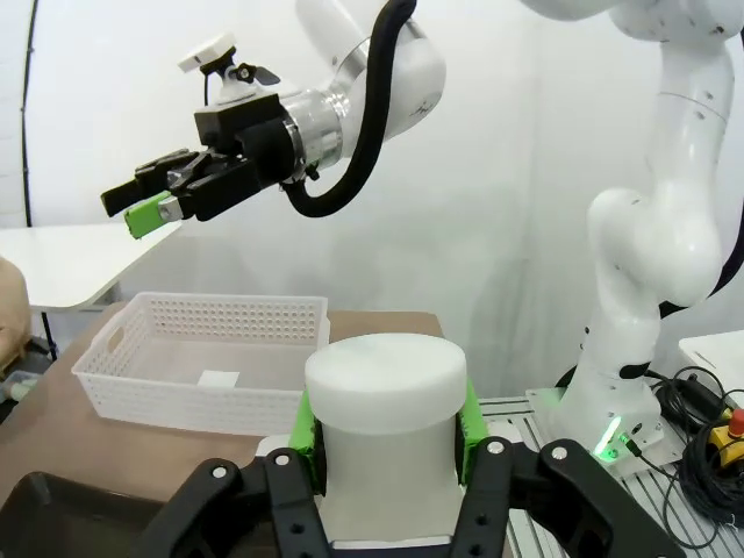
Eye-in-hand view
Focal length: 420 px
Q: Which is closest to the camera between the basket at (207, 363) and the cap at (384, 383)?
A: The cap
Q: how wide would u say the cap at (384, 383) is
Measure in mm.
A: 47 millimetres
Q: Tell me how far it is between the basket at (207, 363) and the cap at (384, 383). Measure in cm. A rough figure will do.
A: 50 centimetres
